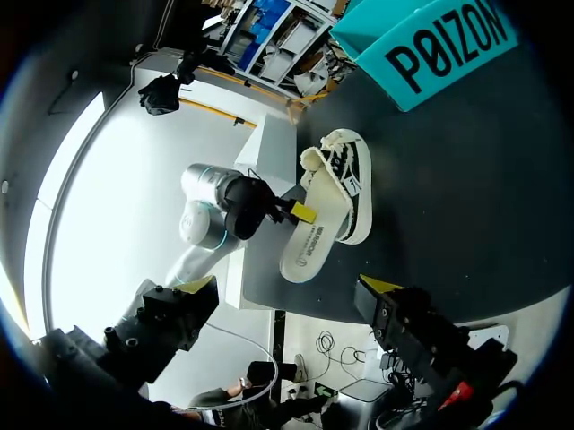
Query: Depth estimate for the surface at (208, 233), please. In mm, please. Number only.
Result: 401
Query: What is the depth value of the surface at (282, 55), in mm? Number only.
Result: 1573
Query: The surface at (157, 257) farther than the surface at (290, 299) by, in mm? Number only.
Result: 794
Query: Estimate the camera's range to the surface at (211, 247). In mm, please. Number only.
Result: 427
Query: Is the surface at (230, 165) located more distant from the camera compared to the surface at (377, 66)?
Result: Yes
